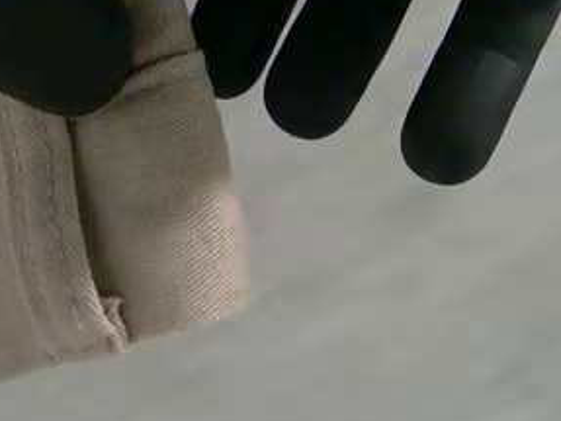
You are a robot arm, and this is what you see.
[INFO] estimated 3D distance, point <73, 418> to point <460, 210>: 11.2 in
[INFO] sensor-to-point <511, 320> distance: 20.3 in
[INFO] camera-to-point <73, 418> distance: 19.0 in
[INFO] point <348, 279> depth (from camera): 20.2 in
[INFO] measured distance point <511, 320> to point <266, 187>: 7.1 in
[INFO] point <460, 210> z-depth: 20.7 in
